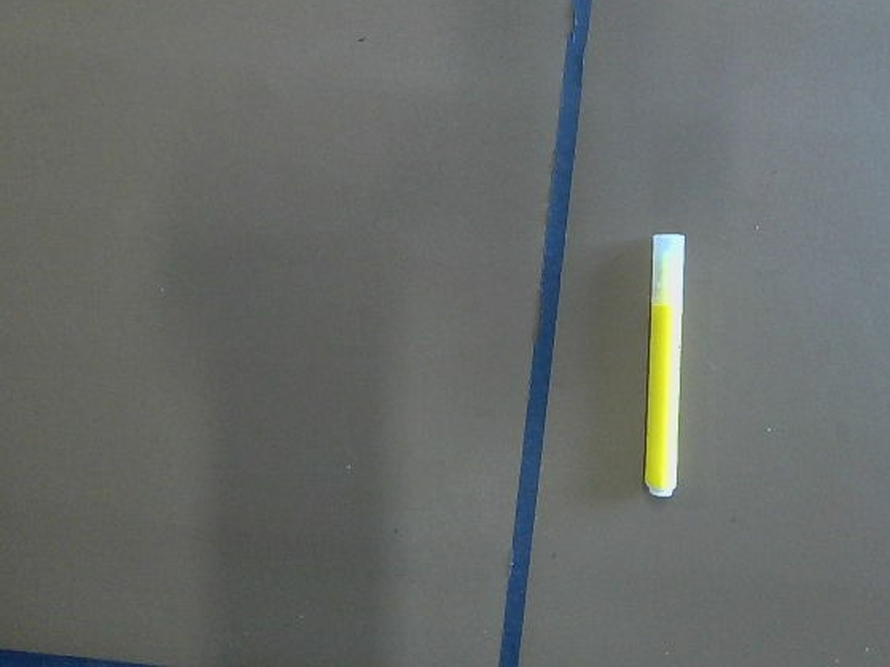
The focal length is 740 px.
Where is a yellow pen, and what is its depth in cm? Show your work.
Pixel: (671, 245)
Endpoints: (660, 496), (668, 235)
Size in pixels = √((668 - 660)² + (496 - 235)²) = 261 px
Real size ≈ 13.2 cm
Distance from the camera = focal length · real size / size in pixels = 740 · 13.2 / 261 = 37.4 cm
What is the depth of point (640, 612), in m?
0.383
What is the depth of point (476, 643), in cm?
38.2
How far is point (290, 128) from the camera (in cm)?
37.4
